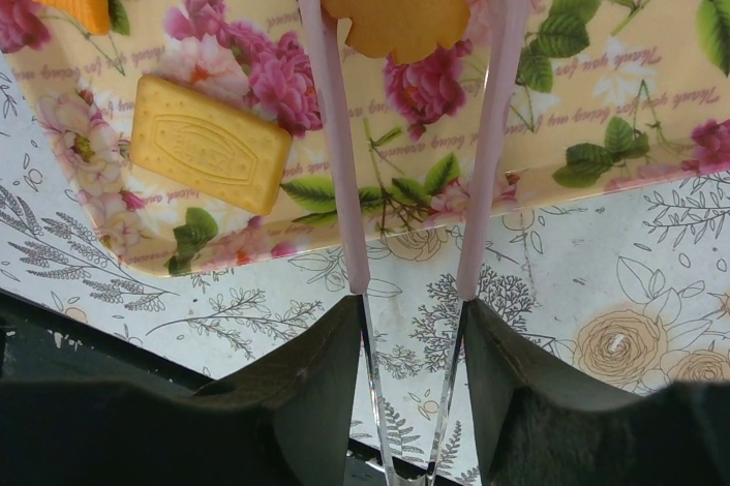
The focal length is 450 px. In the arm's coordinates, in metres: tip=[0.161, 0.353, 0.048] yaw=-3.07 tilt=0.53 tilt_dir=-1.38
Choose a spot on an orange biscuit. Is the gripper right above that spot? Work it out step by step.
Orange biscuit: at (205, 144)
Spot straight below the gripper: (420, 261)
Offset right in the picture: about -0.078 m
Offset up in the picture: about 0.051 m
Picture right, in the arm's axes = (cos(yaw), sin(yaw)) = (cos(-3.07), sin(-3.07)) = (-0.997, -0.072)
Picture up, in the arm's axes = (-sin(yaw), cos(yaw)) = (0.072, -0.997)
Move = offset right * picture right + offset up * picture up = -0.078 * (-0.997, -0.072) + 0.051 * (0.072, -0.997) = (0.081, -0.045) m
Goal = tip + move = (0.161, 0.353) + (0.081, -0.045) = (0.242, 0.308) m
Distance to move = sqrt(0.081^2 + (-0.045)^2) = 0.093 m
Lined up (within 0.02 m)? 0.093 >= 0.02, so no
